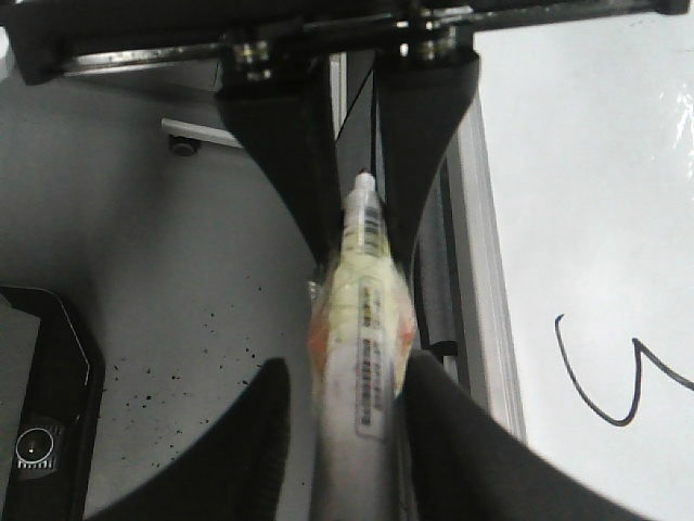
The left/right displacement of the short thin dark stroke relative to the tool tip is 0.15 metres to the right.
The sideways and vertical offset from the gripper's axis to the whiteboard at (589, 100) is 0.15 metres to the right and 0.04 metres up.
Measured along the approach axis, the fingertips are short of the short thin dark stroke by 0.14 metres.
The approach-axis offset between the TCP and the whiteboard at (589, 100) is 0.24 metres.
